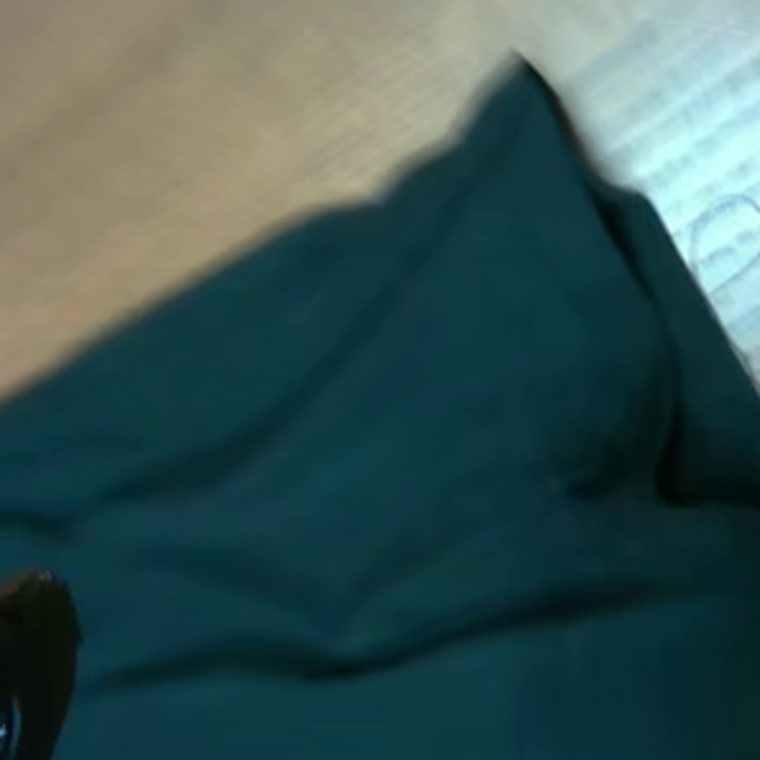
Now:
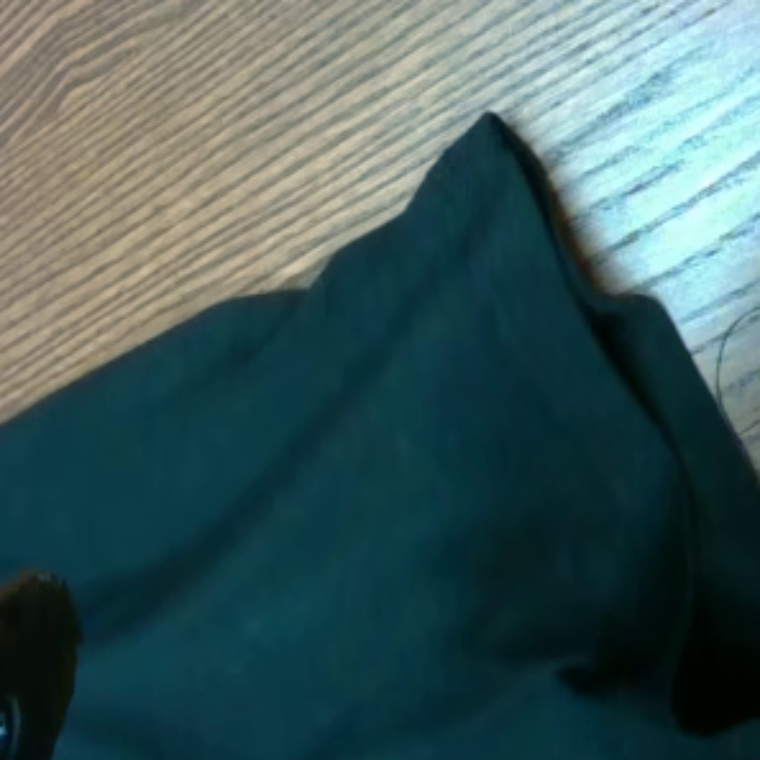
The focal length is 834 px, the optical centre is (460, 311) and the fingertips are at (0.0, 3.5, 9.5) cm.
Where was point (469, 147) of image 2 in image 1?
[499, 85]
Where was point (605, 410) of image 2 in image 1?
[607, 278]
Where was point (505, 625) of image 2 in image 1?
[528, 456]
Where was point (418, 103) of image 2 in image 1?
[459, 51]
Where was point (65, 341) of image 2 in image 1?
[164, 252]
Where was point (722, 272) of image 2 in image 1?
[695, 171]
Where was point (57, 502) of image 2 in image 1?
[154, 386]
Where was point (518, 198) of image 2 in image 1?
[541, 119]
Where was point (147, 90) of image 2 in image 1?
[242, 51]
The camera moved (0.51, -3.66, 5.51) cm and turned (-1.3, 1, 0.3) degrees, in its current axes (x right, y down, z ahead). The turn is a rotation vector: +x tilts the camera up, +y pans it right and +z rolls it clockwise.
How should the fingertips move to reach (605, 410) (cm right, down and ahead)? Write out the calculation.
Same point in image 1: (607, 278)
Lens distortion: small
Without the rotation = (607, 278) rotated by (1.3, -1, -0.3) degrees = (592, 258)
Disparity in y = 258 - 410 = -152 px
Pixels from centre = 258 - 311 = -53 px
Depth = (focal length * move down - pixels from centre * move ahead) / disparity = (834 * (-3.66) - (-53) * 5.51) / (-152) = (-3052.44 - (-292.03)) / (-152) = -2760.41 / (-152) = 18.2 cm
Right of the camera = (x - centre x) * depth / focal length = (605 - 460) * 18.2 / 834 = 3.2 cm
Down from the camera = (y - centre y) * depth / focal length = (410 - 311) * 18.2 / 834 = 2.2 cm
From the fingertips = (right, down, depth) - fingertips = (3.2, 2.2, 18.2) - (0.0, 3.5, 9.5) = (3.2, -1.3, 8.7) cm
Would the fingertips close on that exact spot? no
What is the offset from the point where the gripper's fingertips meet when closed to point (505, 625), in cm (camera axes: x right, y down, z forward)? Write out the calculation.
Same point in image 1: (528, 456)
Lens distortion: small
Without the rotation = (528, 456) rotated by (1.3, -1, -0.3) degrees = (514, 436)
Disparity in y = 436 - 625 = -189 px
Pixels from centre = 436 - 311 = 125 px
Depth = (focal length * move down - pixels from centre * move ahead) / disparity = (834 * (-3.66) - 125 * 5.51) / (-189) = (-3052.44 - 688.75) / (-189) = -3741.19 / (-189) = 19.8 cm
Right of the camera = (x - centre x) * depth / focal length = (505 - 460) * 19.8 / 834 = 1.1 cm
Down from the camera = (y - centre y) * depth / focal length = (625 - 311) * 19.8 / 834 = 7.5 cm
From the fingertips = (right, down, depth) - fingertips = (1.1, 7.5, 19.8) - (0.0, 3.5, 9.5) = (1.1, 4.0, 10.3) cm
Would the fingertips close on that exact spot? no
